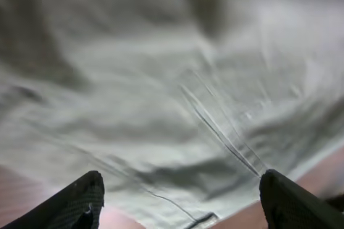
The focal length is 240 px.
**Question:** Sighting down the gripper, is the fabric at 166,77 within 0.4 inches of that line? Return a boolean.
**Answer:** false

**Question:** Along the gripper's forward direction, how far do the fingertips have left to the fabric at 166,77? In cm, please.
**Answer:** 6.6 centimetres

